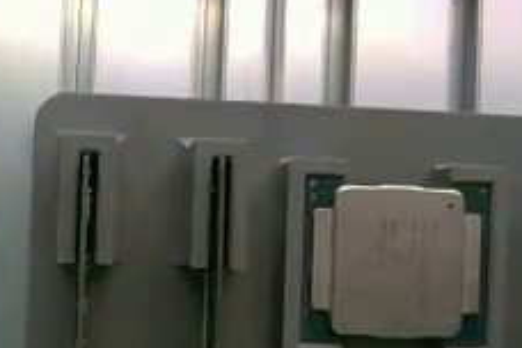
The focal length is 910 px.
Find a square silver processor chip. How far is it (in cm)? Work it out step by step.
Position in the image: (394, 234)
Edge pixels: (398, 186), (398, 337)
Span in pixels = 337 - 186 = 151 px
Actual span ≈ 4.3 cm
Distance from the camera = focal length · actual span / span in pixels = 910 · 4.3 / 151 = 25.9 cm
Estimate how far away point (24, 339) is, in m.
0.264
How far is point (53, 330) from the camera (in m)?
0.263
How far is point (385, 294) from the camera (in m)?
0.256
